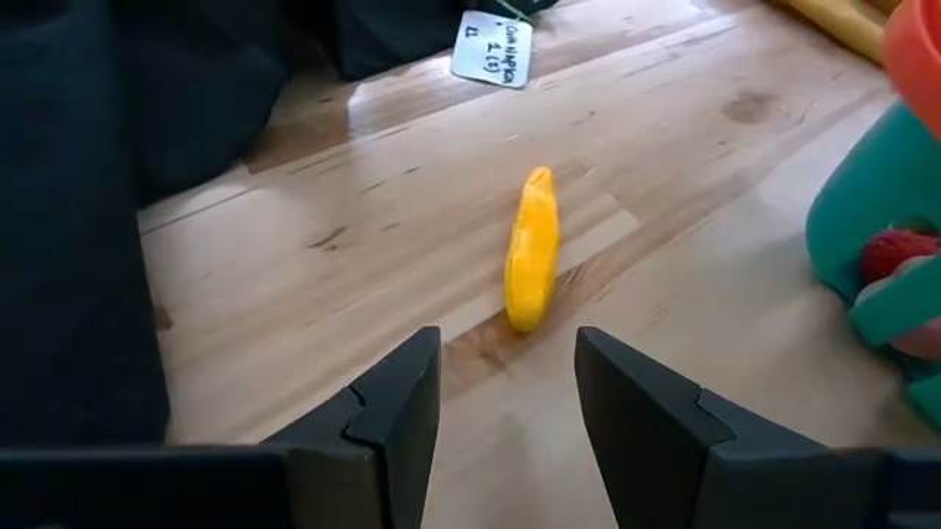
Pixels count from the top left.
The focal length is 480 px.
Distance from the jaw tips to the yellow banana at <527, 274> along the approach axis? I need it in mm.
39 mm

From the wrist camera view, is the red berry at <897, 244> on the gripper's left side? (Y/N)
N

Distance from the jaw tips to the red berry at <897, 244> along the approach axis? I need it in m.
0.051 m

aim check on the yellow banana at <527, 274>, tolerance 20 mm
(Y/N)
Y

